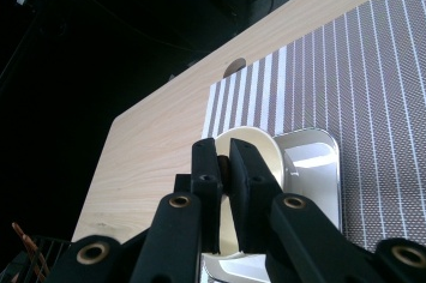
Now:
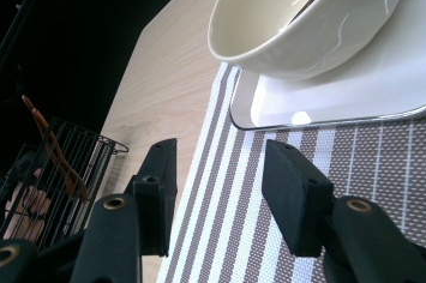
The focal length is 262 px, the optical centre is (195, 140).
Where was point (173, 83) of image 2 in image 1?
[150, 196]
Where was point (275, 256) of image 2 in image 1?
out of view
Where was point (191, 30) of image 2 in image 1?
[162, 146]
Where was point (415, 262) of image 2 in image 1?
on the gripper
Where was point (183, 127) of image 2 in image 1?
hidden
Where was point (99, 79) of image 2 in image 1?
[68, 153]
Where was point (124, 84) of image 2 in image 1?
[99, 174]
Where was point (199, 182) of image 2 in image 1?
out of view
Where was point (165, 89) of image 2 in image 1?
[142, 198]
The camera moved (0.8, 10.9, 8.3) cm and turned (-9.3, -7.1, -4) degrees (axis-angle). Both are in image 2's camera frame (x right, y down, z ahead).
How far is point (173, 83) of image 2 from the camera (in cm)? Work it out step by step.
Match in image 1: (150, 196)
Lens distortion: small
With the camera's turn undone = (150, 196) rotated by (9.3, 7.1, 4) degrees = (181, 150)
Disparity in y = 150 − 83 = 67 px
Pixels from centre = 150 − 140 = 10 px
Depth = (focal length × move down − pixels from centre × move ahead) / disparity = (262 × 10.9 − 10 × 8.3) / 67 = (2855.8 − 83) / 67 = 2772.8 / 67 = 41.4 cm
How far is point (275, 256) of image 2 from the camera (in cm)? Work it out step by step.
Match in image 1: out of view, so can't triangulate
Depth ≈ 15.9 cm
